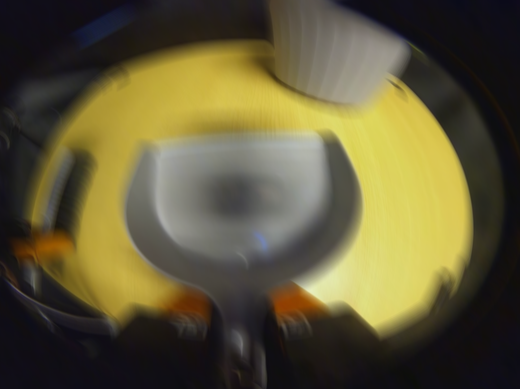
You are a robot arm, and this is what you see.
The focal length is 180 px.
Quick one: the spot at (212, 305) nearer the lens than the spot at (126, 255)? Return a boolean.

True

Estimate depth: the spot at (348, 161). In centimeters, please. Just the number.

13.4

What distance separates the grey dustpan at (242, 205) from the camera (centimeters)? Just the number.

15.2

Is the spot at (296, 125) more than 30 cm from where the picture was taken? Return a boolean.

False

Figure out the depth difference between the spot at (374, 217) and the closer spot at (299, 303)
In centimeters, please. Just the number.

8.0

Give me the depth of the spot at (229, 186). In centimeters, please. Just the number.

15.6

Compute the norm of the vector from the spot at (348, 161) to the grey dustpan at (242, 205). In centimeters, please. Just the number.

10.4

